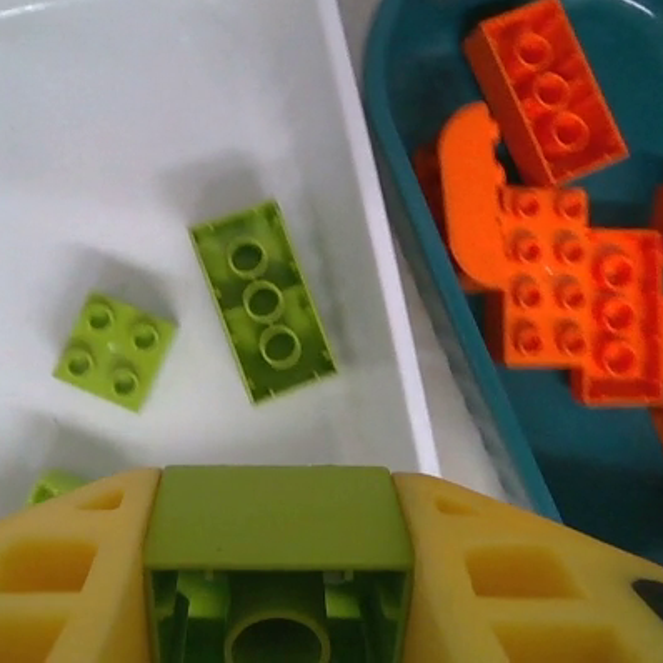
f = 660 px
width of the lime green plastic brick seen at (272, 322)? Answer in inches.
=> 1.2 in
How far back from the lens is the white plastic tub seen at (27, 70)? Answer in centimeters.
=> 23.9 cm
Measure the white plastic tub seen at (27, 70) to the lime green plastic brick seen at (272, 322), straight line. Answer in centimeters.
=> 12.9 cm
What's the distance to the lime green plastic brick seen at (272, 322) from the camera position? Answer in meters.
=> 0.225 m
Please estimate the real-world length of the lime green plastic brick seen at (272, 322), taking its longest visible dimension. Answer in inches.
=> 2.4 in
